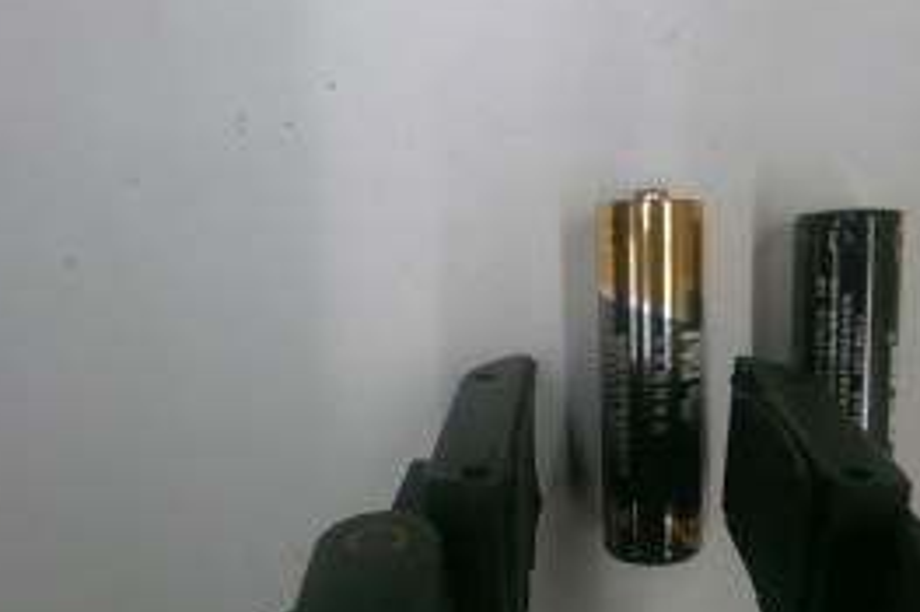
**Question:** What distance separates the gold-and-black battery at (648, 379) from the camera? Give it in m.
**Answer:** about 0.089 m

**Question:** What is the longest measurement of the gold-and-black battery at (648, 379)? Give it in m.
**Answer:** about 0.045 m

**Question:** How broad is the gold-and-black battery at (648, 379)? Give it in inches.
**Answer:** about 0.5 in

